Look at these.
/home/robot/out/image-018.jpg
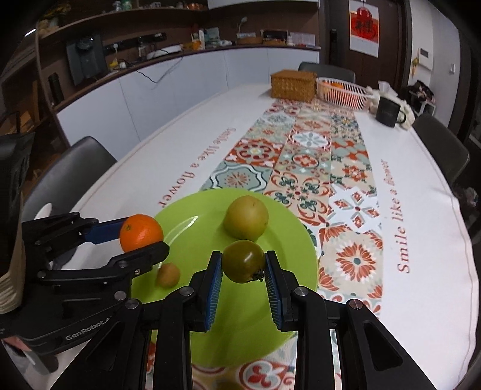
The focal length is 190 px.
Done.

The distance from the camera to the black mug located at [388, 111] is 42.9 centimetres.
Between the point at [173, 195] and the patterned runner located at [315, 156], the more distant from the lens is the patterned runner located at [315, 156].
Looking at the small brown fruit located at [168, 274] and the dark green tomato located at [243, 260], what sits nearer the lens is the dark green tomato.
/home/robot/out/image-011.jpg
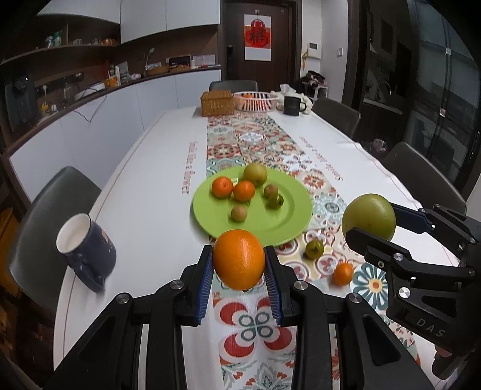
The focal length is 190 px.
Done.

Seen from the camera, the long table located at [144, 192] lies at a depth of 39.2 centimetres.
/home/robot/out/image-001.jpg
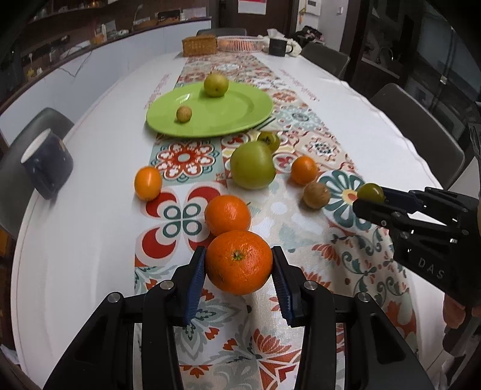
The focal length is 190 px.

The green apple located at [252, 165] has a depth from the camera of 16.8 centimetres.
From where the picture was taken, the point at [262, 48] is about 71.3 centimetres away.
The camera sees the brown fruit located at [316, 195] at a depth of 17.2 centimetres.
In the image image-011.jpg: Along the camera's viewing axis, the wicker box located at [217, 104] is 77.6 centimetres out.
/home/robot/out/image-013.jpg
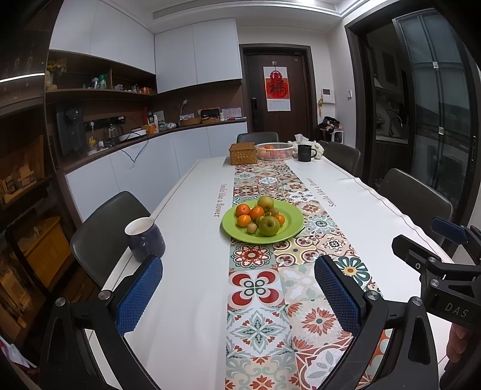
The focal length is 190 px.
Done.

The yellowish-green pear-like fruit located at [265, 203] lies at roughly 53.0 centimetres from the camera.
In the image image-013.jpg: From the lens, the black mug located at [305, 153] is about 101.7 centimetres away.
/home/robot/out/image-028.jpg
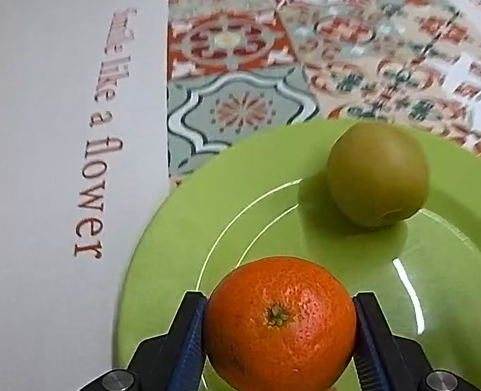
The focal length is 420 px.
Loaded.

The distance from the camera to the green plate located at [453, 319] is 16.9 centimetres.
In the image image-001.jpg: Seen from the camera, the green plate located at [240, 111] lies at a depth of 28.9 centimetres.
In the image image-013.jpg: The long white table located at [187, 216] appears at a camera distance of 58.6 centimetres.
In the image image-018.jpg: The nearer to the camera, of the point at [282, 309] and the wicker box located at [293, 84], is the point at [282, 309].
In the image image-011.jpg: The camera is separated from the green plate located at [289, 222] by 30.4 centimetres.
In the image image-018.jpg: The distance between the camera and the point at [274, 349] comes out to 12.5 centimetres.
